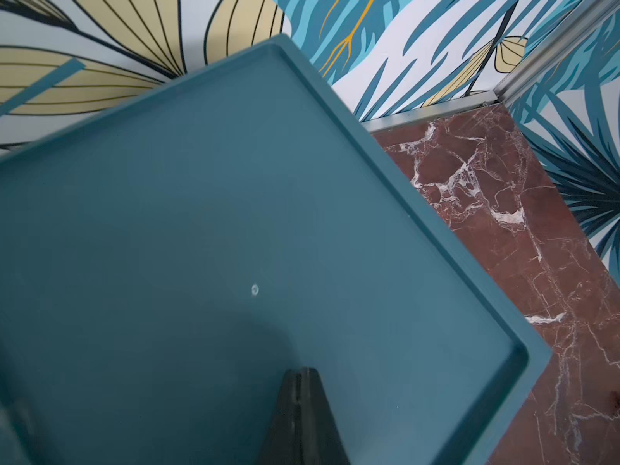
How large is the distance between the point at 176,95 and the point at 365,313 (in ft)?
0.460

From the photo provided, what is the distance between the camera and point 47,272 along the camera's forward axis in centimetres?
10.3

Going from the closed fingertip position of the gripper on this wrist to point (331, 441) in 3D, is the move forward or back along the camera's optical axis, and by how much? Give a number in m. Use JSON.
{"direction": "back", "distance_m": 0.033}

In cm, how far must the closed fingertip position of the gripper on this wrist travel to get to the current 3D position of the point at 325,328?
2.2

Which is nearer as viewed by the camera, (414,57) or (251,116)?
(251,116)

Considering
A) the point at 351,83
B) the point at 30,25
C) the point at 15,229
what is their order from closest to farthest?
the point at 15,229, the point at 30,25, the point at 351,83

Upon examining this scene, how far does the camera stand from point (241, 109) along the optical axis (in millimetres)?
138

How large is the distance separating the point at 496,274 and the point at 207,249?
1.432 ft

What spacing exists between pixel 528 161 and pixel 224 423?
1.990 ft

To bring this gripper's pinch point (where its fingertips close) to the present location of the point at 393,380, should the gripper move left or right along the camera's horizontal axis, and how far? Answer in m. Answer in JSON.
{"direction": "right", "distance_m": 0.038}

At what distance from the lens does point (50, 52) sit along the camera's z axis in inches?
7.56

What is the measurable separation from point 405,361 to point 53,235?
15.9cm

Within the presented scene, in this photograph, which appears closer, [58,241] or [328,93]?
[58,241]

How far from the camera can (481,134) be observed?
48.2 cm

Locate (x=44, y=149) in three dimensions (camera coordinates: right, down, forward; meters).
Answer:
(-0.122, -0.036, 0.114)

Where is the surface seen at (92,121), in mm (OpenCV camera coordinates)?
(-104, -50, 120)

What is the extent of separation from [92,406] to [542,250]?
22.36 inches

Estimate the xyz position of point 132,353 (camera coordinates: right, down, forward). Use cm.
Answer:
(-7.0, 4.5, 9.9)

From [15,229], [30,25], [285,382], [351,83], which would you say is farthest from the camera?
[351,83]

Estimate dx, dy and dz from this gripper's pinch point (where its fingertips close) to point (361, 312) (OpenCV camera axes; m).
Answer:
(0.026, -0.017, 0.020)

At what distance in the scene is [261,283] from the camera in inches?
4.47

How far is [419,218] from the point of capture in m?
0.129

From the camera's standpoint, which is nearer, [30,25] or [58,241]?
[58,241]

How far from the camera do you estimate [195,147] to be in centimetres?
12.9

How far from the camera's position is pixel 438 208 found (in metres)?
0.414

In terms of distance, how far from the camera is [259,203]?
0.125 meters

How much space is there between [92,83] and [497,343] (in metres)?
0.344
